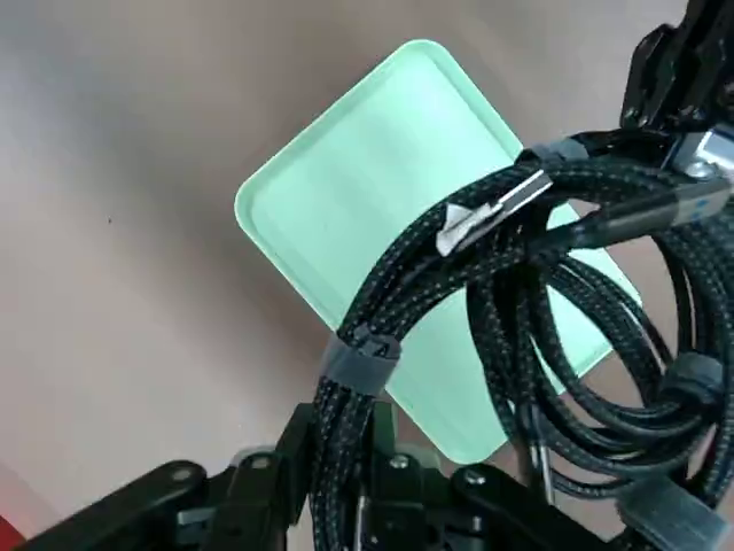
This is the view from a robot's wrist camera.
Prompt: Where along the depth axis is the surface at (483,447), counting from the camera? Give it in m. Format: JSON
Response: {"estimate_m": 0.476}

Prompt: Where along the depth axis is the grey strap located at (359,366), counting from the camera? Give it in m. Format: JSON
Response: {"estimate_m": 0.122}

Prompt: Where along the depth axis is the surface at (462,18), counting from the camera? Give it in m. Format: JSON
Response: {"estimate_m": 0.440}

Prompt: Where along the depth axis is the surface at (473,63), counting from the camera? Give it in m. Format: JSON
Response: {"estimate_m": 0.444}

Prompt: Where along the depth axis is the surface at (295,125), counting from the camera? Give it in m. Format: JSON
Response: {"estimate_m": 0.441}

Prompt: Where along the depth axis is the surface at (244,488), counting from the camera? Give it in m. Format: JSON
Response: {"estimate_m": 0.097}

